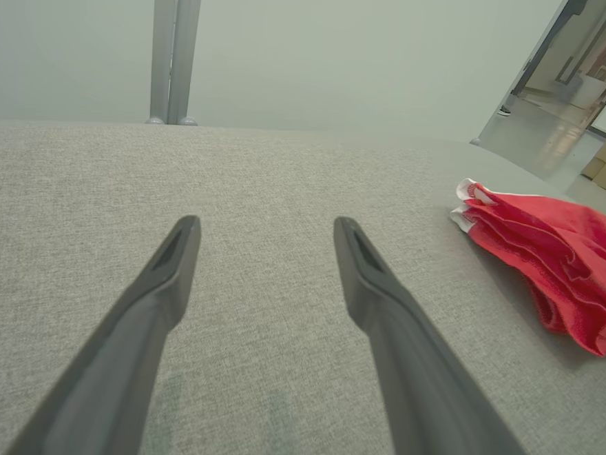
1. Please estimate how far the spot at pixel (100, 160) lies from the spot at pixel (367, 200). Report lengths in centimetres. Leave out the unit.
23.2
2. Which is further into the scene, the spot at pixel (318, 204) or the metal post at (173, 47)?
metal post at (173, 47)
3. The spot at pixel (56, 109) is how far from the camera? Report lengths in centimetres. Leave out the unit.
51.6
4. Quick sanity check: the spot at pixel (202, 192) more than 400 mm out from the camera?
no
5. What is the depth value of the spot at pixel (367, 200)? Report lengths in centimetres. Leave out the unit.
31.6
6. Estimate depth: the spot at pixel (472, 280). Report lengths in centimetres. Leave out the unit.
27.3
